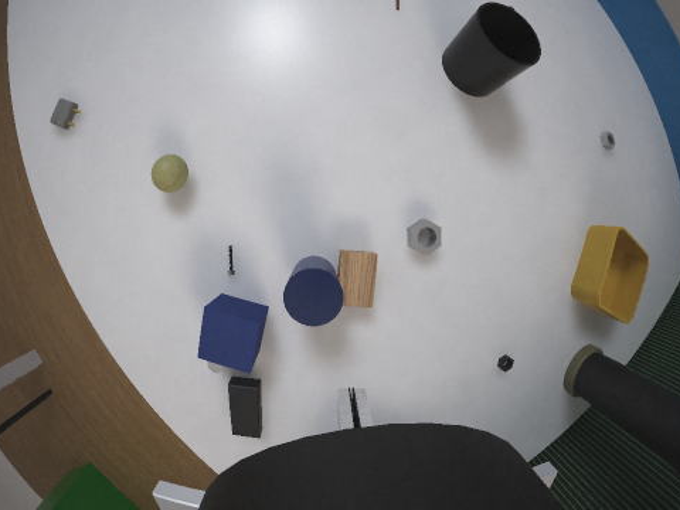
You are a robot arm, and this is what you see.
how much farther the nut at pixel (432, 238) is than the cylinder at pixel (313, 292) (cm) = 8
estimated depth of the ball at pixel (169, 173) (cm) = 24
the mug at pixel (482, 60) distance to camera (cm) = 23
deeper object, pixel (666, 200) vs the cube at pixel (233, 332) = pixel (666, 200)
